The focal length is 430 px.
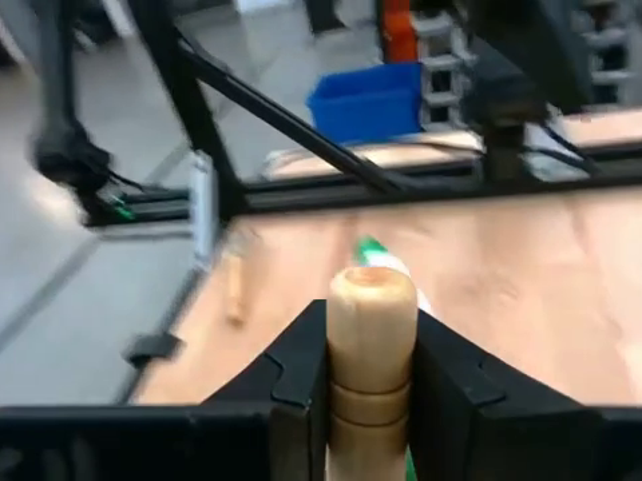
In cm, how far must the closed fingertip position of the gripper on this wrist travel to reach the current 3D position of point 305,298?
36.1

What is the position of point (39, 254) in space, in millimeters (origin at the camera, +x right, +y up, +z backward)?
(-1808, -90, -2704)

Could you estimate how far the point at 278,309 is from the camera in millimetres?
464

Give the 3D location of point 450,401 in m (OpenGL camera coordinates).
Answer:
(0.019, -0.024, -0.064)

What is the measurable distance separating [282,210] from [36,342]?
6.534 ft

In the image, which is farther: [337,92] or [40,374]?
[337,92]

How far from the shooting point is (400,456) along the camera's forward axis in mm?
83

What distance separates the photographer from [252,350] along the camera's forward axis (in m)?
0.43

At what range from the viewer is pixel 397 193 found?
21.88 inches

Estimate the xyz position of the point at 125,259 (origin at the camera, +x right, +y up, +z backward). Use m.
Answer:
(-1.116, -0.111, -2.416)

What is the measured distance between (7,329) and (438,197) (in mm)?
2451

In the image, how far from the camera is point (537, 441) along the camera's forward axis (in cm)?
4.3

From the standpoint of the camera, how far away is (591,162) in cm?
50.0

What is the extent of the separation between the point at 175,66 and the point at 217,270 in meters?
0.25

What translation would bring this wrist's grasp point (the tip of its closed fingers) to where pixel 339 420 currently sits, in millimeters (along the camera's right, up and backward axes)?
(-6, -15, 29)

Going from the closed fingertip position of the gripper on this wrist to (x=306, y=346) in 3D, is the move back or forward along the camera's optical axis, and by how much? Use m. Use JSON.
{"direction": "back", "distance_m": 0.032}

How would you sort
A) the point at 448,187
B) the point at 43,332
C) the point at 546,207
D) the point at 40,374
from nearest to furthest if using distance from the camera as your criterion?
the point at 546,207, the point at 448,187, the point at 40,374, the point at 43,332

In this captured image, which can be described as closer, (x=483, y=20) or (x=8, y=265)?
(x=483, y=20)

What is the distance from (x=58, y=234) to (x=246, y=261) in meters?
2.86

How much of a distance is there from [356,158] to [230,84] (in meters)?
0.18

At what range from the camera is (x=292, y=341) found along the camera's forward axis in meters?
0.08

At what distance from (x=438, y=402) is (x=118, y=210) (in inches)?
29.20

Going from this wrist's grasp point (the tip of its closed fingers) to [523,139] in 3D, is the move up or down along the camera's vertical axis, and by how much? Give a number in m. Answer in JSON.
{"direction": "up", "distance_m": 0.133}

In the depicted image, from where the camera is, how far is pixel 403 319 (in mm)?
76

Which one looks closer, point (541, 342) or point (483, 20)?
point (483, 20)

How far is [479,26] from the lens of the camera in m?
0.22

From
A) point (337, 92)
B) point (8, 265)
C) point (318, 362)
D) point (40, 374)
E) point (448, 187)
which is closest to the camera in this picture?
point (318, 362)
